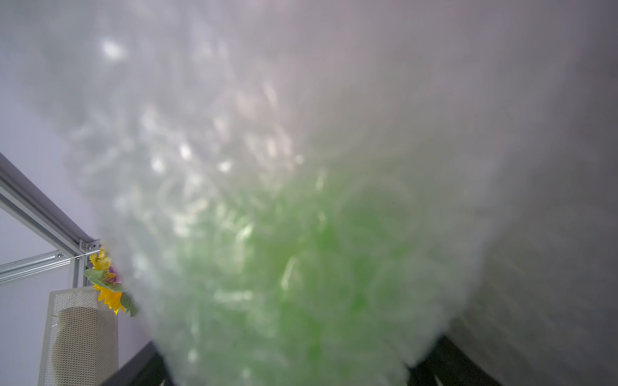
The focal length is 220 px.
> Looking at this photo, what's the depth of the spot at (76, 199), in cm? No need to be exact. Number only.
49
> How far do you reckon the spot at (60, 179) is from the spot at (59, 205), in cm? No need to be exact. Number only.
8
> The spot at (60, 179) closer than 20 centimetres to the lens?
no
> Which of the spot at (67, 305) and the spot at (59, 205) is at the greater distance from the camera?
spot at (59, 205)
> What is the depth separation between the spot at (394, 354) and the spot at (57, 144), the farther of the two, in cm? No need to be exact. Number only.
31
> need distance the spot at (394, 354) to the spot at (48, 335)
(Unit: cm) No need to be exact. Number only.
59
